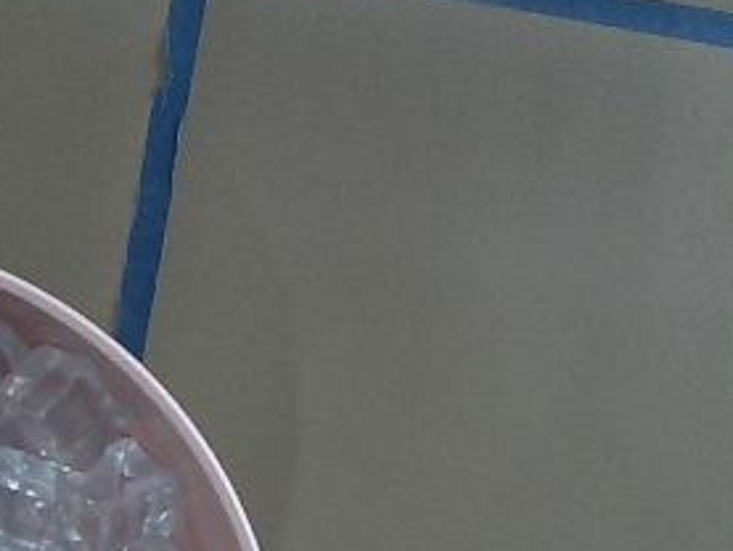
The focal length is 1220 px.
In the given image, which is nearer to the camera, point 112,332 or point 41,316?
point 41,316

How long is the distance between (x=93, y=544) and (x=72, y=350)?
5.1 cm

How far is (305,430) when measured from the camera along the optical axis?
355 millimetres

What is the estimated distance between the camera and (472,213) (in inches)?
14.18

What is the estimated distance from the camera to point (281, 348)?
354 mm

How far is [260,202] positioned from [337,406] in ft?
0.207

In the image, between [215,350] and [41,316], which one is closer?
[41,316]

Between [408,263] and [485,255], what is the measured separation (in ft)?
0.074

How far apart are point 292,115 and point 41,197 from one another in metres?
0.076

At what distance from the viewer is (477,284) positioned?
1.184 ft

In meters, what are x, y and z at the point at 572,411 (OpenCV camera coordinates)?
(0.060, 0.040, 0.365)

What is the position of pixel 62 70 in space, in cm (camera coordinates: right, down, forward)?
(-8.7, -5.9, 34.4)

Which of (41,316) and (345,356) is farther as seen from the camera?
(345,356)

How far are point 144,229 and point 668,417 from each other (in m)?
0.163

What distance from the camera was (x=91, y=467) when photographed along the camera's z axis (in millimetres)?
302

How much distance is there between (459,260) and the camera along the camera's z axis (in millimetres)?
360

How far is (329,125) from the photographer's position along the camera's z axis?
0.354 metres

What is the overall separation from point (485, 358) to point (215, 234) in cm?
8.7

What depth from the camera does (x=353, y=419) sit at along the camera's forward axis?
357mm

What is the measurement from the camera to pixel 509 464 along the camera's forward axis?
0.363 meters

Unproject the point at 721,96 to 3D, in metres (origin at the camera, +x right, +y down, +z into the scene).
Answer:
(0.103, -0.052, 0.369)
